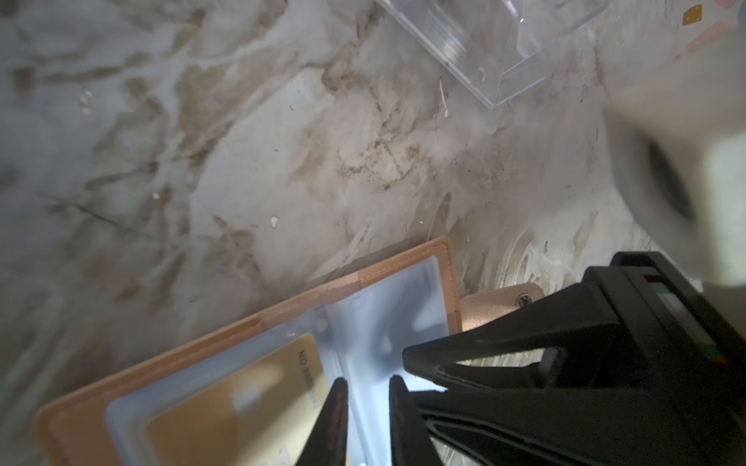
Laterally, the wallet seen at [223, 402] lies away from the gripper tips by 4.9 cm left.
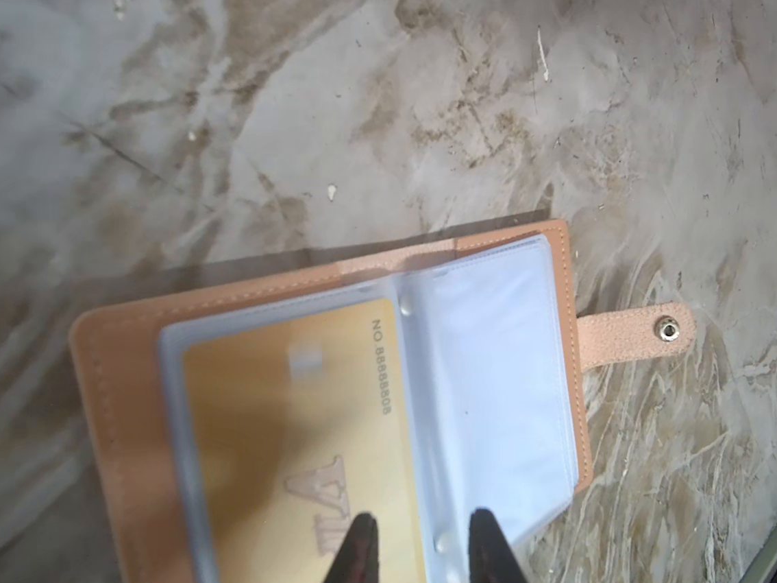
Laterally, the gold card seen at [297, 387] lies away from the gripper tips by 3.1 cm left.
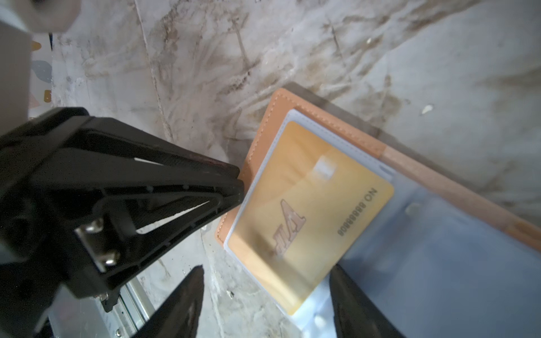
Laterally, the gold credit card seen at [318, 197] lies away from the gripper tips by 2.4 cm right.
